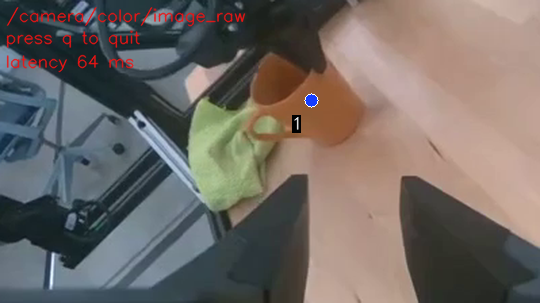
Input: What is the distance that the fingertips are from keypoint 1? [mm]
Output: The gap is 338 millimeters.
